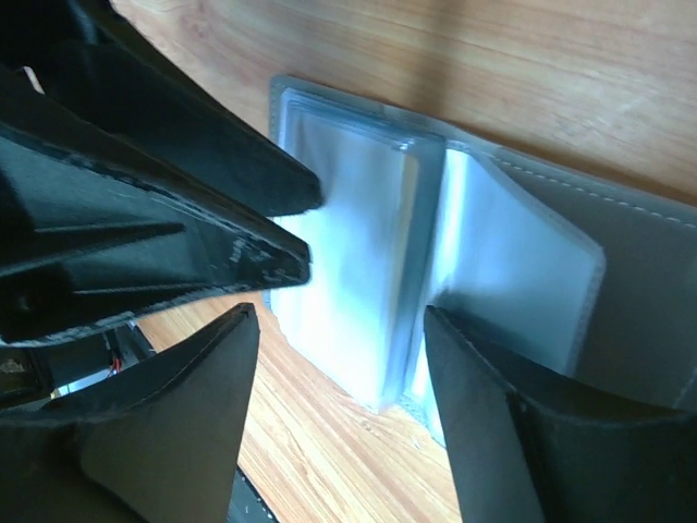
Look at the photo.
> Estimate the distance from the camera to the point at <590, 136>.
About 10.4 centimeters
> I'm trying to tell which is farther from the camera, the point at <457, 21> or the point at <285, 207>.
The point at <285, 207>
> How far away does the point at <127, 56> sit from the point where this was shot?
About 12.4 centimeters
> I'd like the distance from the camera to the point at <71, 277>.
About 12.3 centimeters
> Camera-to-point at <653, 38> range?
About 9.1 centimeters
